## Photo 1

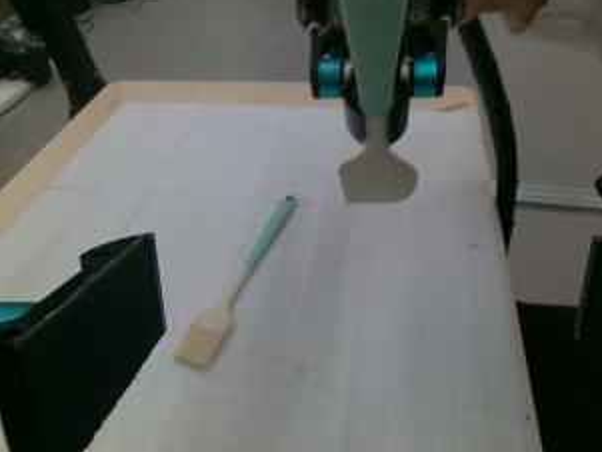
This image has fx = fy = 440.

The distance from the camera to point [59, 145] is 0.62 m.
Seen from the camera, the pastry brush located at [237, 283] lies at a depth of 0.39 m.
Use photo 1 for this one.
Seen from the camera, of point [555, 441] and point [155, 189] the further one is point [155, 189].
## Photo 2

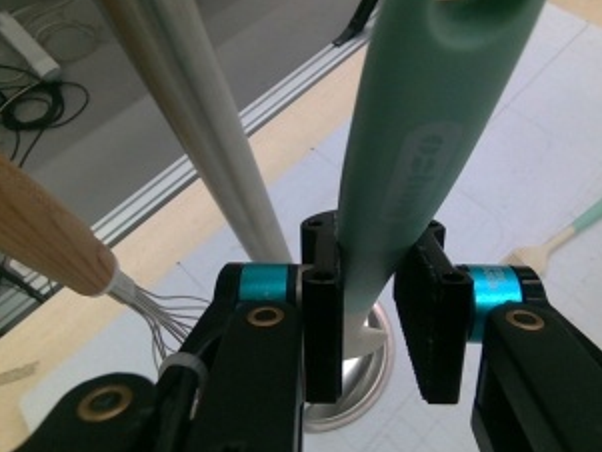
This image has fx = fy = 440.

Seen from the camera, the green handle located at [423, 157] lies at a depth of 0.07 m.
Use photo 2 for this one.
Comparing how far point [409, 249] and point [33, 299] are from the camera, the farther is point [33, 299].
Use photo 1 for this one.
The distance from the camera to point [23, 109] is 2.00 m.
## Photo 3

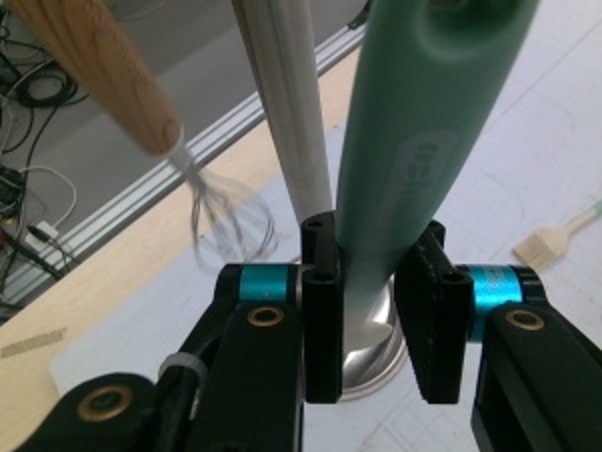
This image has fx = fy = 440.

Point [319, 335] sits 0.09 m from the camera.
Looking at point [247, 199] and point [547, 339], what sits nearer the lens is point [547, 339].
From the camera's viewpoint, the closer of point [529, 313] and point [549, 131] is point [529, 313].
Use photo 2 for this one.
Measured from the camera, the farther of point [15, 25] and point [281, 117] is point [15, 25].
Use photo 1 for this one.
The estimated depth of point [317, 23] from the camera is 0.20 m.
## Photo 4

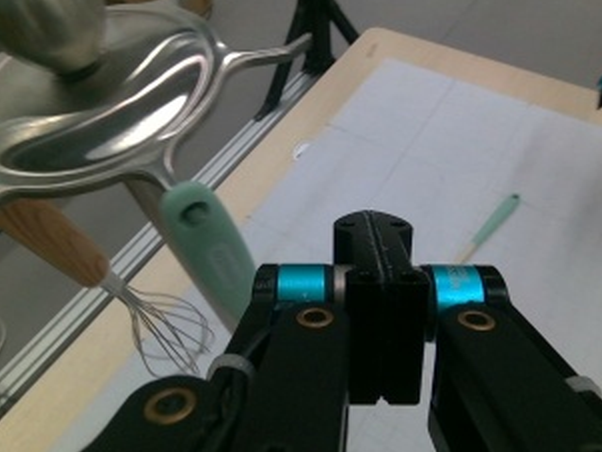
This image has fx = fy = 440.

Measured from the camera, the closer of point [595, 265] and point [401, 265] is point [401, 265].
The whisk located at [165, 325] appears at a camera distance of 0.51 m.
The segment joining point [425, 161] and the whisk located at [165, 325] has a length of 0.41 m.
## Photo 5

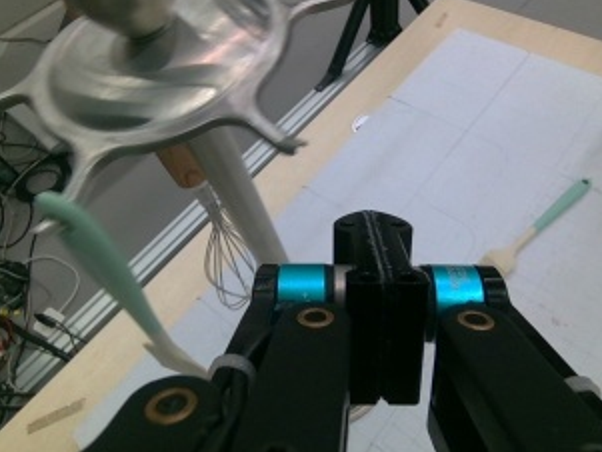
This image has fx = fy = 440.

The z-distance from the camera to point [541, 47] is 0.67 m.
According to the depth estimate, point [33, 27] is 2.12 m from the camera.
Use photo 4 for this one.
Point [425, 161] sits 0.61 m from the camera.
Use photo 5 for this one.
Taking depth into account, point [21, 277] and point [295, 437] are 1.56 m apart.
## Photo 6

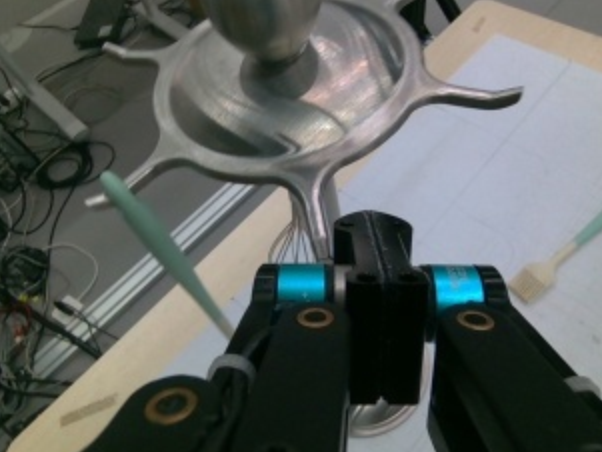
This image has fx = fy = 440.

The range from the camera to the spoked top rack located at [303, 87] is 0.13 m.
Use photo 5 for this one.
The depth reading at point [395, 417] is 0.43 m.
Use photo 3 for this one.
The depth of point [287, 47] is 0.12 m.
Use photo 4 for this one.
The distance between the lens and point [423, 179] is 0.59 m.
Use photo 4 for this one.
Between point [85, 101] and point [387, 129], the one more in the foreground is point [85, 101].
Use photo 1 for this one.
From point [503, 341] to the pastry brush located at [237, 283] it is 0.23 m.
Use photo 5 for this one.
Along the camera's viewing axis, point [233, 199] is 0.21 m out.
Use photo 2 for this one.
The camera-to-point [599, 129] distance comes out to 0.48 m.
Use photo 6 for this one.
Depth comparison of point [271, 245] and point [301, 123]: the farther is point [271, 245].
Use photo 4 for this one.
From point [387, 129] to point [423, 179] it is 0.11 m.
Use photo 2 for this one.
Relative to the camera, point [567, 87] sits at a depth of 0.51 m.
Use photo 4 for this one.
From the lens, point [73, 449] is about 0.45 m away.
